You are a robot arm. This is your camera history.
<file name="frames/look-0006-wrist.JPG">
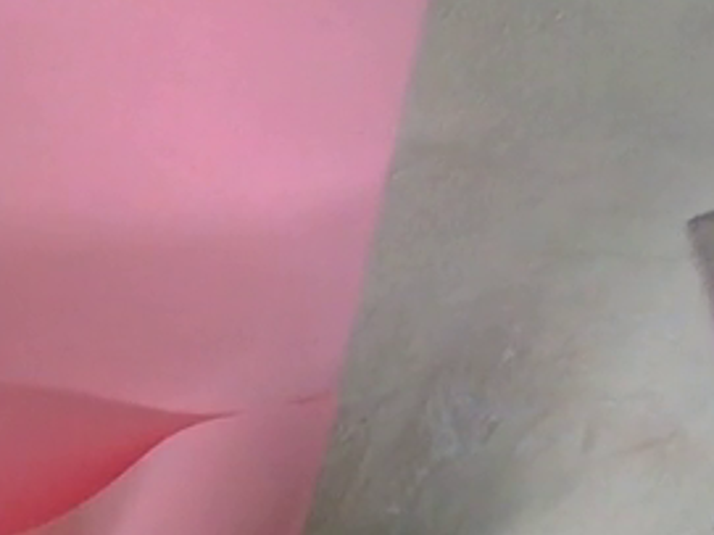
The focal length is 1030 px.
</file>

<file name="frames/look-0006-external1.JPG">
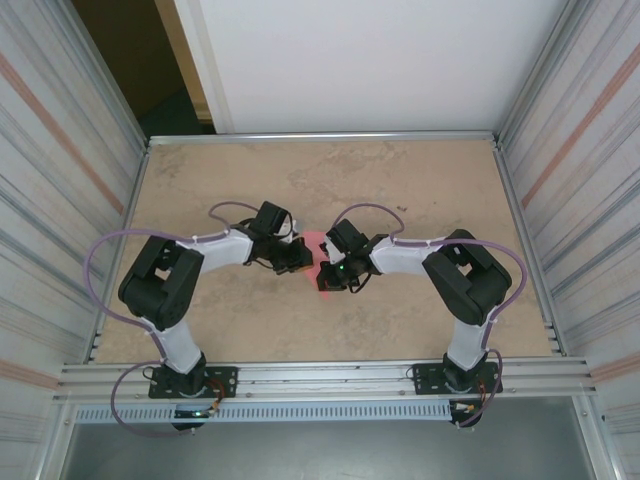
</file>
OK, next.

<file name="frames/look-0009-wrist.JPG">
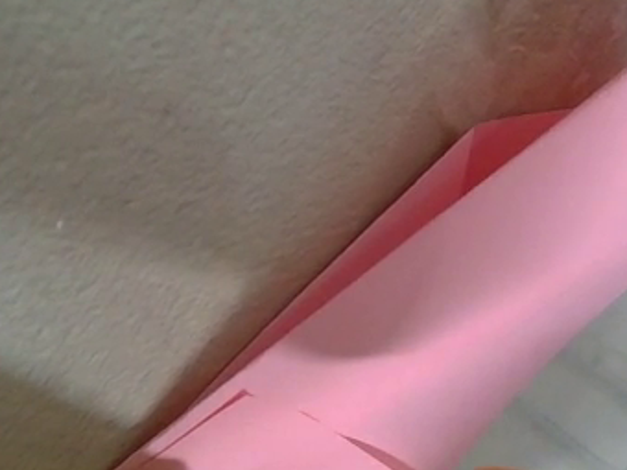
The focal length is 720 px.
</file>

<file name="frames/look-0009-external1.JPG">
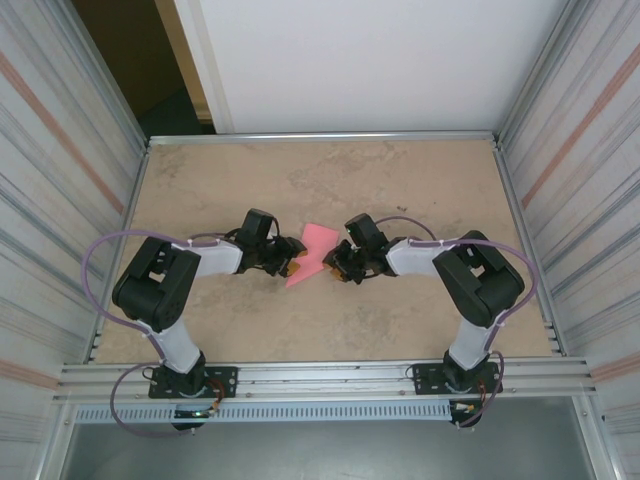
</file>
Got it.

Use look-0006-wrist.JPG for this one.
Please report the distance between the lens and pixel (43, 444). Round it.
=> 11 cm
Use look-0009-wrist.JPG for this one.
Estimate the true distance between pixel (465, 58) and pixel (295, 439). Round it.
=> 6 cm
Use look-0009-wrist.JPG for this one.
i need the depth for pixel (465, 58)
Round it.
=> 9 cm
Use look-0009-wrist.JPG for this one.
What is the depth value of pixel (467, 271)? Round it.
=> 11 cm
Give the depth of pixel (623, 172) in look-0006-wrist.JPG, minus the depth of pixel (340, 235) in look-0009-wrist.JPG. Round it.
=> 11 cm
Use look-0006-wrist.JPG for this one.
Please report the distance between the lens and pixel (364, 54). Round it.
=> 13 cm
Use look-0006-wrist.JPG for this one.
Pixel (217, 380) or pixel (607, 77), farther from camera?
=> pixel (607, 77)
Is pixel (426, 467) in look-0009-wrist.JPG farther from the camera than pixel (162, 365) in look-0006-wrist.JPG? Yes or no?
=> yes
